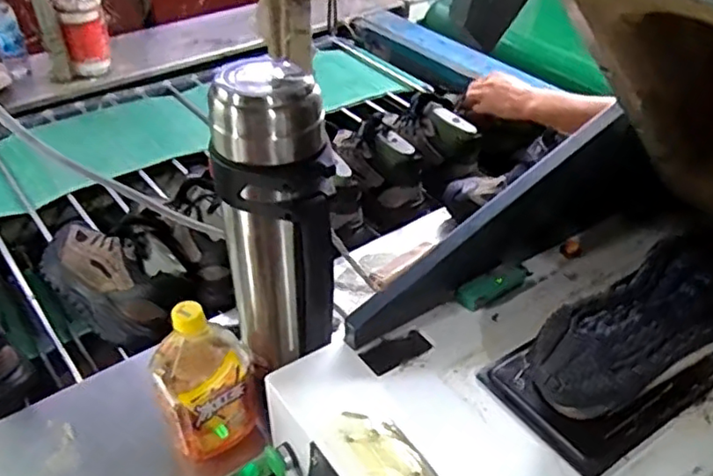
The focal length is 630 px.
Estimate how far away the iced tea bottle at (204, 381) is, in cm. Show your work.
Edges: (176, 304), (238, 445)
Physical size ≈ 16.8 cm
Size in pixels = √((238 − 176)² + (445 − 304)²) = 154 px
Distance from the camera = focal length × physical size ÷ size in pixels = 630 × 16.8 ÷ 154 = 68.7 cm
